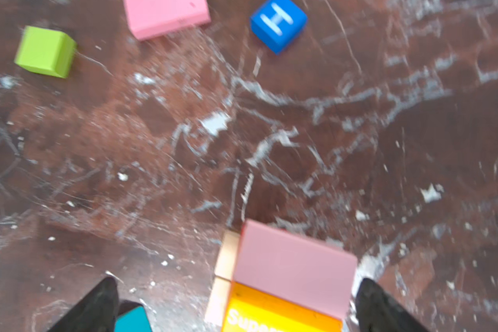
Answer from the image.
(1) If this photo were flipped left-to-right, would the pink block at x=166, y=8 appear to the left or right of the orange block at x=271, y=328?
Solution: right
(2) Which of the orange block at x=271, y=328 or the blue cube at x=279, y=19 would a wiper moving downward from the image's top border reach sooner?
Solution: the blue cube
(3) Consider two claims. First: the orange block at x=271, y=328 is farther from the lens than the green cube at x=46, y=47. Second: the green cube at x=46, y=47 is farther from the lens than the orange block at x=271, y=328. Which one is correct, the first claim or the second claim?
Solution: the second claim
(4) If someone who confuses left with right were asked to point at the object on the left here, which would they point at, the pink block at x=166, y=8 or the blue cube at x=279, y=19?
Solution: the blue cube
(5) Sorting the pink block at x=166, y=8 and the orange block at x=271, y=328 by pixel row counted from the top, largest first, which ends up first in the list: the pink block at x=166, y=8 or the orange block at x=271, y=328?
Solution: the orange block
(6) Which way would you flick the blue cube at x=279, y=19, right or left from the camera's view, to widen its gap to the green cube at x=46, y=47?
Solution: right
